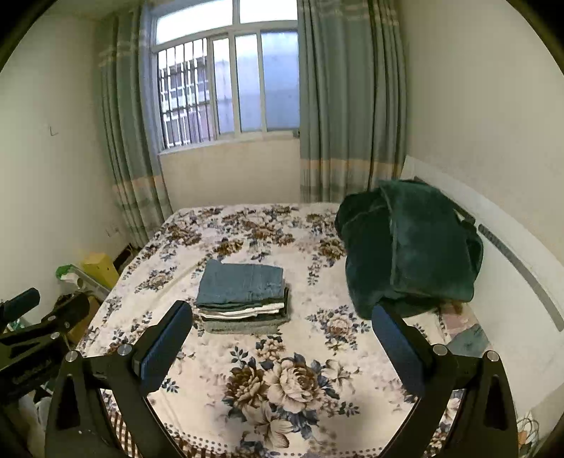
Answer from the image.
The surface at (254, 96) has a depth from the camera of 159 cm.
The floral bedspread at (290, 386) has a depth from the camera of 55 cm.
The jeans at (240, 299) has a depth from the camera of 66 cm.
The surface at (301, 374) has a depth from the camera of 58 cm.
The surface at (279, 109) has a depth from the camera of 165 cm.
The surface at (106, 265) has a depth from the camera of 138 cm.
